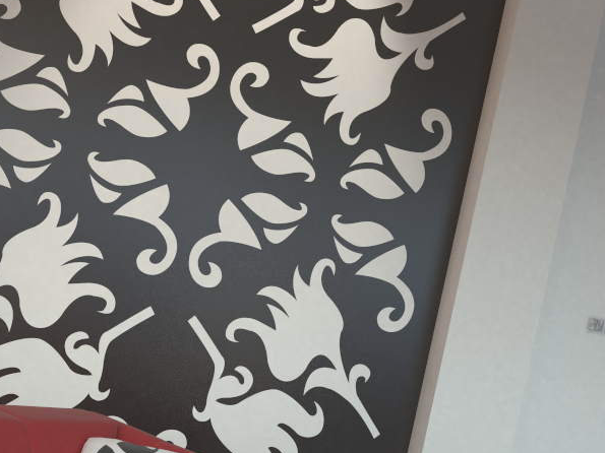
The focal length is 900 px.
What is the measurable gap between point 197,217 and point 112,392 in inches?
33.4

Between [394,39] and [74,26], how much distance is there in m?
1.44

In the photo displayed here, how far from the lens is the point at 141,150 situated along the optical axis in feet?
13.1

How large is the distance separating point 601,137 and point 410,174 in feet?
3.18

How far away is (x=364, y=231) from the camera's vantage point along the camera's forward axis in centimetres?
412

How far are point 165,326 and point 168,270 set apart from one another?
25 cm

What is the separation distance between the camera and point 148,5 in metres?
4.04

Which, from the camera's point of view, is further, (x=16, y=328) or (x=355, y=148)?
(x=355, y=148)

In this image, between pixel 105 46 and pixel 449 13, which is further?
pixel 449 13

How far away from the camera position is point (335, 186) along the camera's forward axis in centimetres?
411

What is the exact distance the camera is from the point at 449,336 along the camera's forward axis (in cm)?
394

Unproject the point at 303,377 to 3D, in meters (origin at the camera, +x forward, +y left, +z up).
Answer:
(4.02, 0.00, -0.68)

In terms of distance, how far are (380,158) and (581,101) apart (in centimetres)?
94

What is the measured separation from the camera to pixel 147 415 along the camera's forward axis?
153 inches

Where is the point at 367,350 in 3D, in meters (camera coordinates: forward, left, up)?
(4.08, -0.30, -0.57)

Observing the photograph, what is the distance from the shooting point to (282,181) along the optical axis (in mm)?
4076

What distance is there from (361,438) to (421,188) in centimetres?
118

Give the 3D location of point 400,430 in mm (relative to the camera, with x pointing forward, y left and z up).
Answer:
(4071, -445, -929)

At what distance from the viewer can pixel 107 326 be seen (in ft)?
12.8

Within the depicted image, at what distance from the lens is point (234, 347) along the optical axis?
398cm
